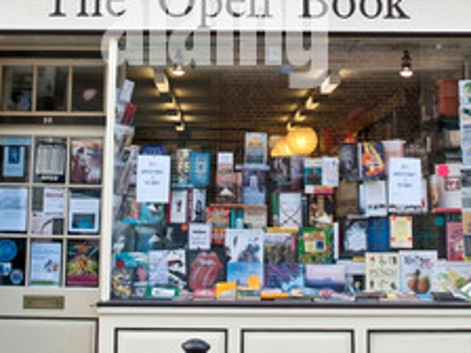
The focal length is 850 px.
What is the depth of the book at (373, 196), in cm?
708.2
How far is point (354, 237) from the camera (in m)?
7.020
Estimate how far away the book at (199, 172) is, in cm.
707.4
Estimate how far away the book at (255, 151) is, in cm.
712.1
